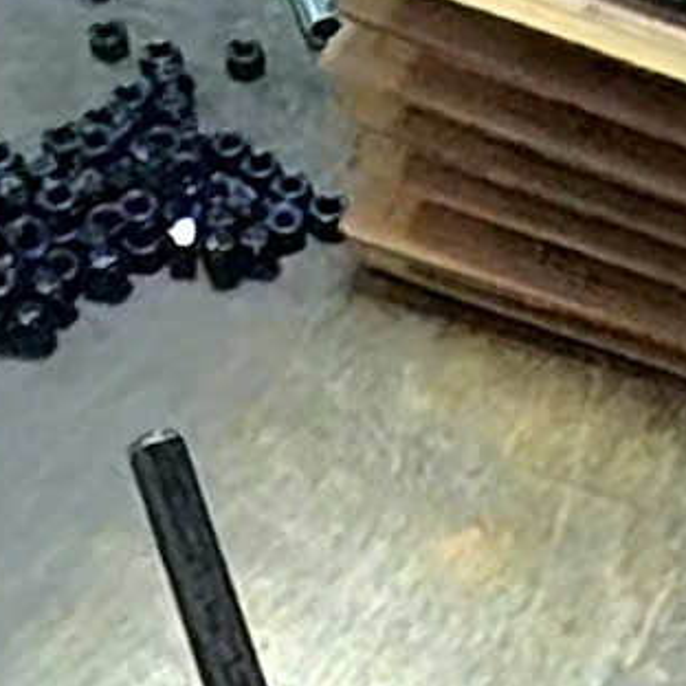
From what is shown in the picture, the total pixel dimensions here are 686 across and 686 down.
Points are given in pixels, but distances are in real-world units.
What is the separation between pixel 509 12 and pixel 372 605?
184 mm

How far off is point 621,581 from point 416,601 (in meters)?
0.06

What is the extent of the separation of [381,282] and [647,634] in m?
0.16

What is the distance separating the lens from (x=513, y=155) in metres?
0.48

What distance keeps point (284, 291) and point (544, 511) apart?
0.13 metres

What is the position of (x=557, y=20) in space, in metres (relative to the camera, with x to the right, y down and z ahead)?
(0.065, -0.097, 0.441)

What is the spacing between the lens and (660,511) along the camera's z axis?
47.7 centimetres

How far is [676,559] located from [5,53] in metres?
0.34

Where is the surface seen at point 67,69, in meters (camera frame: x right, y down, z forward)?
(-0.111, -0.111, 0.608)

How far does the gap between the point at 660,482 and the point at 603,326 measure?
0.187ft

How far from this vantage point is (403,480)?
0.48 meters

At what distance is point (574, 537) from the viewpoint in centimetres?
46.9

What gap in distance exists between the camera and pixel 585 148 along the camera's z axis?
18.30 inches

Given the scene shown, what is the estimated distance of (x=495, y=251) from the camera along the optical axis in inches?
20.10

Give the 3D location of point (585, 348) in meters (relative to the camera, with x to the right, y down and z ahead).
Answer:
(0.085, 0.002, 0.516)

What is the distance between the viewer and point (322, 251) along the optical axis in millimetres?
546

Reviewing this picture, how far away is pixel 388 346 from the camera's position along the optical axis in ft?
1.71

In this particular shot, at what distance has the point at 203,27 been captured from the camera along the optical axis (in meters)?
0.64
